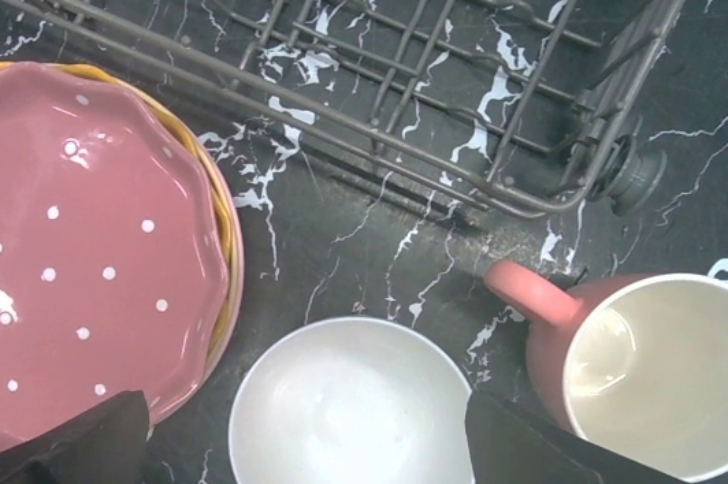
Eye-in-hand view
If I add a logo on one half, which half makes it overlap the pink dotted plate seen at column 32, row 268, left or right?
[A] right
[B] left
[B]
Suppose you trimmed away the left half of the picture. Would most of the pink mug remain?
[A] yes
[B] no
[A]
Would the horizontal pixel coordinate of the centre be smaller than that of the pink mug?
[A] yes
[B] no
[A]
